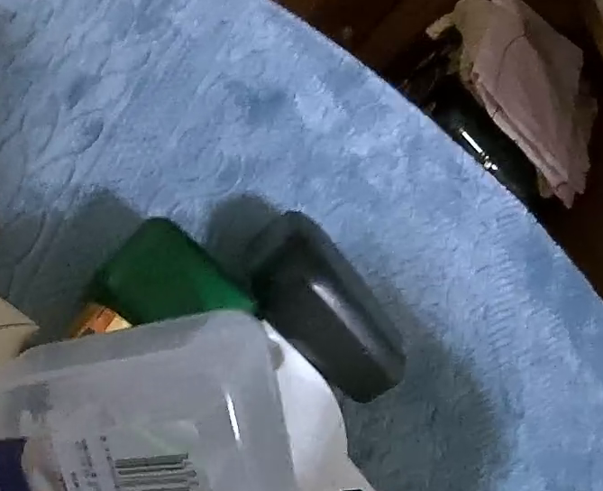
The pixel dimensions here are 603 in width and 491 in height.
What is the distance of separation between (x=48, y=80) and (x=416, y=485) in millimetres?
189

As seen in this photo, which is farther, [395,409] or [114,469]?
[395,409]

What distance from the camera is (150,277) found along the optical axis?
0.13 m

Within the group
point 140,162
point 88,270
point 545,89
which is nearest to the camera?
point 88,270

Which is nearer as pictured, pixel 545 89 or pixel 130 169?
pixel 130 169

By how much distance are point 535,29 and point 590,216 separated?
1.116 ft

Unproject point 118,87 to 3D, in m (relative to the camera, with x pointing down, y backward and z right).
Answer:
(-0.056, -0.179, -0.059)

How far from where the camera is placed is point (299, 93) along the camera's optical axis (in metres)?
0.22

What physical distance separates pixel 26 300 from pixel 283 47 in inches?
6.04

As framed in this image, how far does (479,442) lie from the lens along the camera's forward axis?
21.0 cm

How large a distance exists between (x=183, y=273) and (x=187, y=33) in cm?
11.9

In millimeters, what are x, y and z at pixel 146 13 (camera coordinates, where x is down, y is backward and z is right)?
(-93, -199, -54)

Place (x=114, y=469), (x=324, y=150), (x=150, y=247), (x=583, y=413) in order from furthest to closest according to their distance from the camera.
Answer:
(x=583, y=413)
(x=324, y=150)
(x=150, y=247)
(x=114, y=469)

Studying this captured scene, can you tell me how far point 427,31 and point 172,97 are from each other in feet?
3.29

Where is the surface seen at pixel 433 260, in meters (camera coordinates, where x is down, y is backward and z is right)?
(0.005, -0.229, 0.056)

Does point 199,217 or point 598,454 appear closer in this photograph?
point 199,217

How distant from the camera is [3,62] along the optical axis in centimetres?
15.9

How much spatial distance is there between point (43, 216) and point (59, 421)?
0.273 ft

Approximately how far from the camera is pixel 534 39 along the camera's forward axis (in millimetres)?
855

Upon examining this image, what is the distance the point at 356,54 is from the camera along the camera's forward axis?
117.8 cm

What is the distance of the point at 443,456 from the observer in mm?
197

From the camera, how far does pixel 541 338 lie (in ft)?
0.84

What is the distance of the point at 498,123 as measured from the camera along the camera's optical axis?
2.521ft
